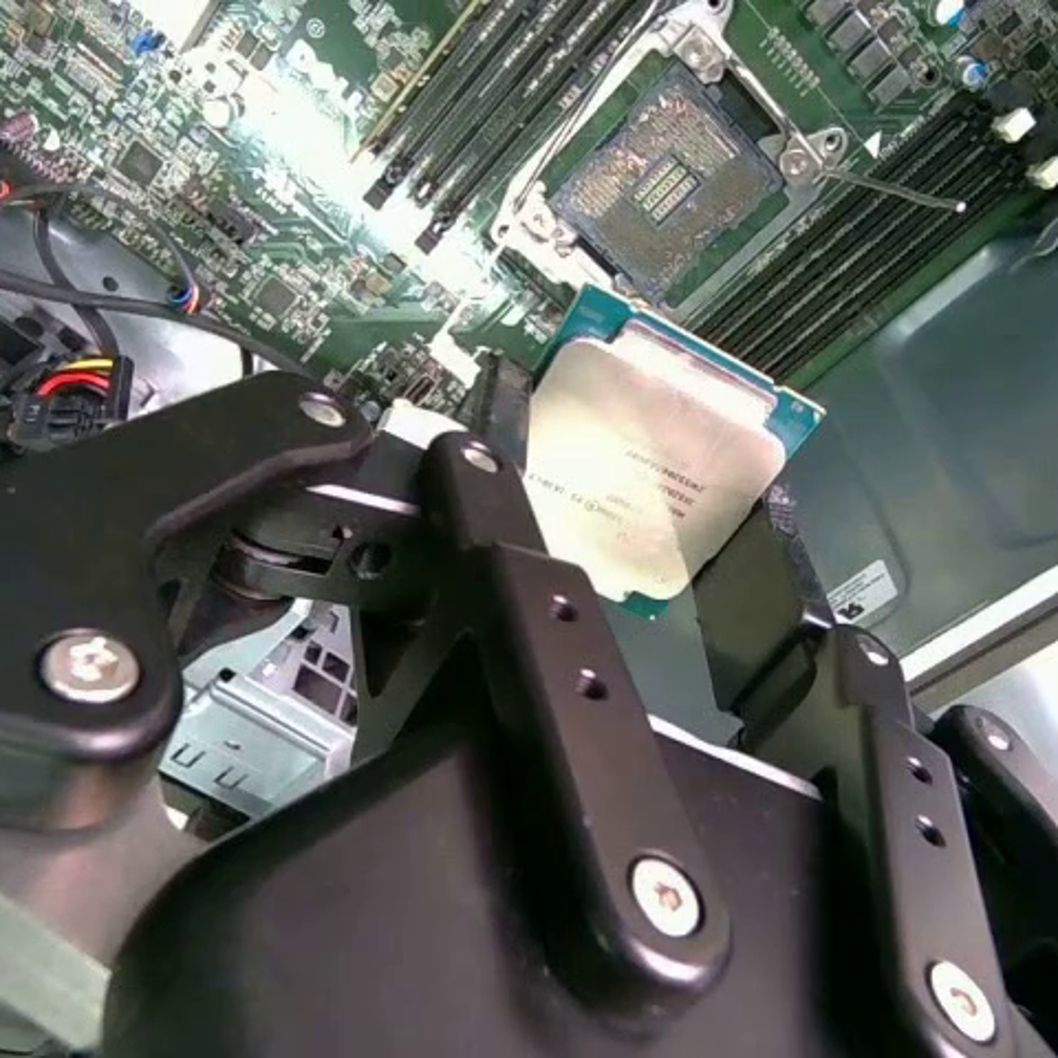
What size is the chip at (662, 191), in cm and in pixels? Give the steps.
Physical size ≈ 5.9 cm
Endpoints: (599, 255), (733, 121)
Size in pixels = sqrt((733 - 599)^2 + (255 - 121)^2) = 190 px
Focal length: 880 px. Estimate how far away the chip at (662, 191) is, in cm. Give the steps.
Depth = focal length * physical size / size in pixels = 880 * 5.9 / 190 = 27.3 cm
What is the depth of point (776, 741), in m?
0.116
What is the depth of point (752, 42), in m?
0.260
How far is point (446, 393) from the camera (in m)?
0.331
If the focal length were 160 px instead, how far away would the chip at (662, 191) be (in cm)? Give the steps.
Depth = focal length * physical size / size in pixels = 160 * 5.9 / 190 = 5.0 cm
